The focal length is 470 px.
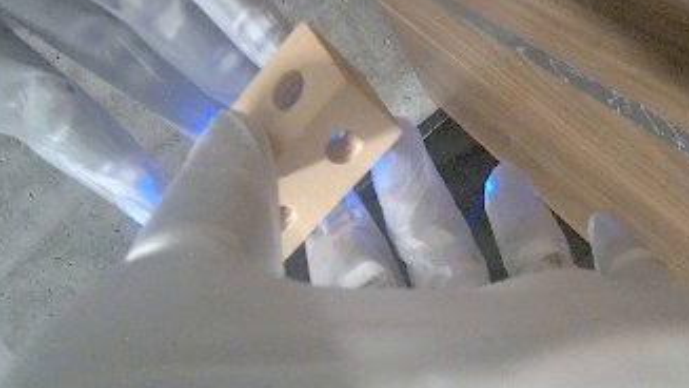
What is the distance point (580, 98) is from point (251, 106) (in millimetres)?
261

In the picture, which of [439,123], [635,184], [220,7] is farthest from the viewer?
[439,123]

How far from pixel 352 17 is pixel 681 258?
1.769 feet

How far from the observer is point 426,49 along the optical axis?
24.06 inches

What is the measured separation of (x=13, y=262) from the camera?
73.1 cm

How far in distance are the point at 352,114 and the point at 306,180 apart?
0.021 meters

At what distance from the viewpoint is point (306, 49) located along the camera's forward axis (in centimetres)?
13.0

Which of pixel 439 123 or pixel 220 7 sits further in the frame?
pixel 439 123

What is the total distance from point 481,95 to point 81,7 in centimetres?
41.7

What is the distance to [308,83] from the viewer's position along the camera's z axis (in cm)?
12.8

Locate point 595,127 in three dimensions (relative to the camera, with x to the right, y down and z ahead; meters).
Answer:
(0.180, -0.046, 0.315)

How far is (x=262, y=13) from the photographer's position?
169 mm

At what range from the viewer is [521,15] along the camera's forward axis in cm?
32.3

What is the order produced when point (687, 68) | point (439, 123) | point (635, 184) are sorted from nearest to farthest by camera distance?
point (687, 68) < point (635, 184) < point (439, 123)

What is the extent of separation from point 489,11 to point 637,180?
165 millimetres

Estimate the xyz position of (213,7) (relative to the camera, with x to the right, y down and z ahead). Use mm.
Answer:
(-37, -52, 166)

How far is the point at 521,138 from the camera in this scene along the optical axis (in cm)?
47.8

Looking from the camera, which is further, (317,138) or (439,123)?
(439,123)

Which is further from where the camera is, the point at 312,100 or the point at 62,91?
the point at 62,91

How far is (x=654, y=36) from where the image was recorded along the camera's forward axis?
0.690 feet

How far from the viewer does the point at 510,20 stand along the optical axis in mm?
344

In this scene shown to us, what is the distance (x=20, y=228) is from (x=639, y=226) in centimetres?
73.8

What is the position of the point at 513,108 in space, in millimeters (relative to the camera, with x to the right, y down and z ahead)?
(167, -78, 451)
